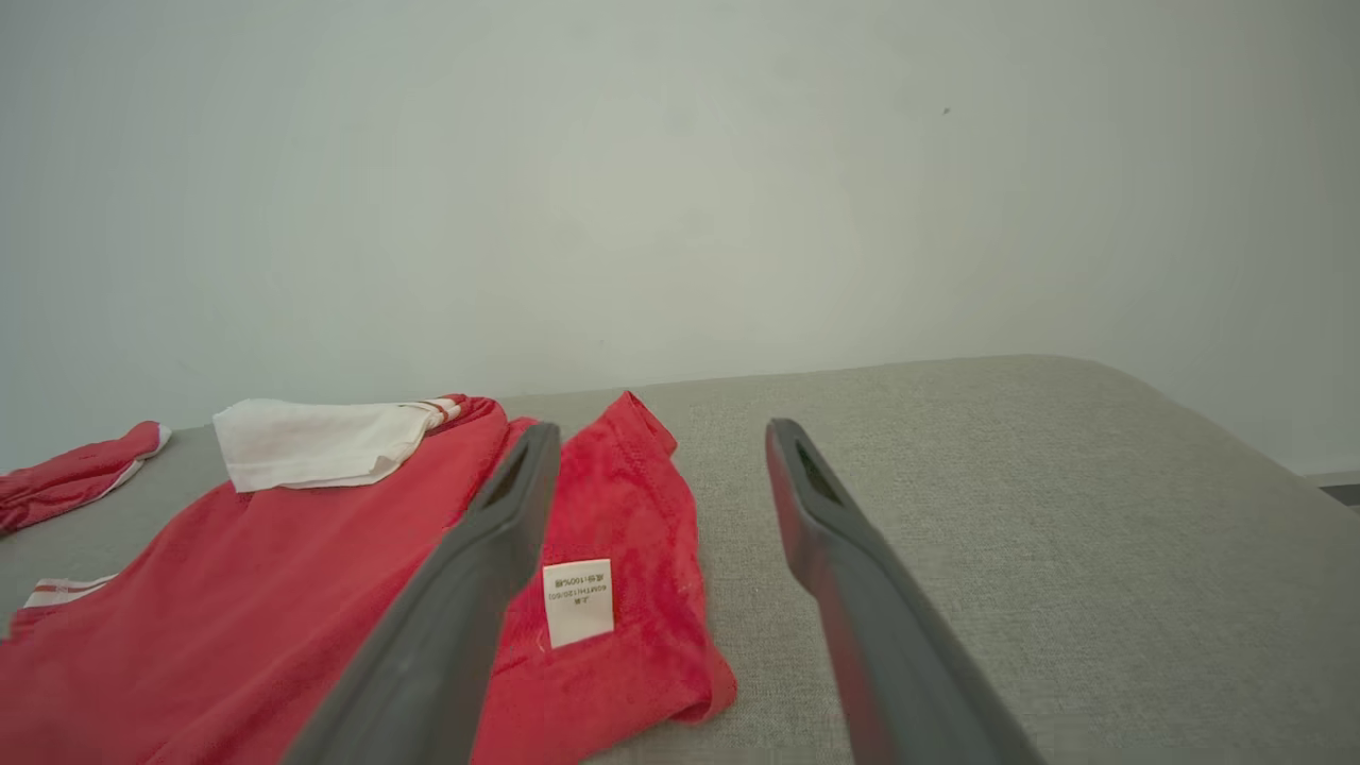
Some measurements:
Which one is less deep in the scene, the red cloth at (97, 471) or the garment at (294, 444)? Tell me briefly. Looks like the garment.
Looking at the picture, what's the actual width of the small white label? Tell me briefly. Close to 2.6 cm.
Measure the garment at (294, 444) for me, longest side. Tell me briefly. About 12.6 cm.
Give me the depth of the small white label. Tell me briefly. Around 20.9 cm.
